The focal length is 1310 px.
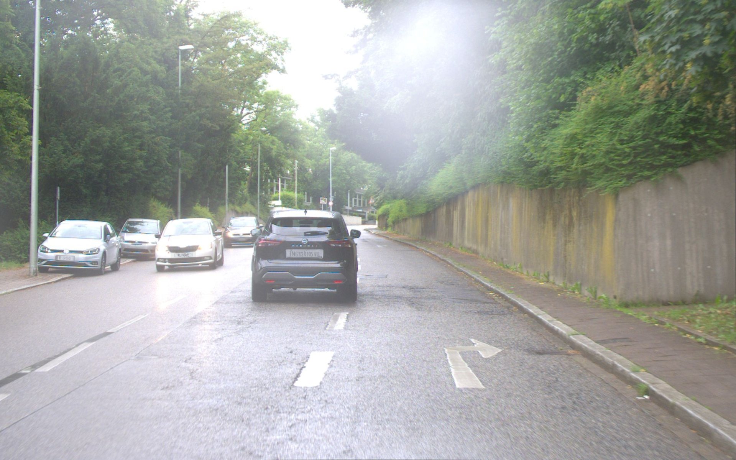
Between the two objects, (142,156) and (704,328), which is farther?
(142,156)

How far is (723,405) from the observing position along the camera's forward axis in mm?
9974

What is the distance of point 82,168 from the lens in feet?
153

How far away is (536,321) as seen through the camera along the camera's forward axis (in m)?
19.1

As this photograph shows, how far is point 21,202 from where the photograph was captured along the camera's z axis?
45822 millimetres

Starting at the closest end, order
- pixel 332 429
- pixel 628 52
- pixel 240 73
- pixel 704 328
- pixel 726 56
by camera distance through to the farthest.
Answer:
pixel 332 429 < pixel 704 328 < pixel 726 56 < pixel 628 52 < pixel 240 73

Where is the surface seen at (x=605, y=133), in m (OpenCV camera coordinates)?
(3.69, -1.40, 20.21)

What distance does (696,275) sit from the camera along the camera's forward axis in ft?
63.6

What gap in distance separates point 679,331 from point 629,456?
739 centimetres

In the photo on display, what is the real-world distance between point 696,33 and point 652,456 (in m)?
8.33

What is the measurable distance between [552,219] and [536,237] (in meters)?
2.82

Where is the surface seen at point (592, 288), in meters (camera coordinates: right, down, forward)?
(3.95, 1.09, 22.91)

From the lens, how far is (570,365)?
44.8 feet

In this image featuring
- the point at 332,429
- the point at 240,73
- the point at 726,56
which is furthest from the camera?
the point at 240,73

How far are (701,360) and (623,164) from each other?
751 centimetres

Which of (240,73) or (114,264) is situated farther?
(240,73)

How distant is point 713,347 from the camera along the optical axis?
1392 cm

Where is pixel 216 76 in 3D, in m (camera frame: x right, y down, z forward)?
(-8.71, -8.58, 76.44)

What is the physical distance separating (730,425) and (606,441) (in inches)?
35.5

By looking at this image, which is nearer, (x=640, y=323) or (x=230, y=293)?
(x=640, y=323)

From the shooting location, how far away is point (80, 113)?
48.7m

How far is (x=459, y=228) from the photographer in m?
58.2

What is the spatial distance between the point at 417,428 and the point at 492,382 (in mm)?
2574
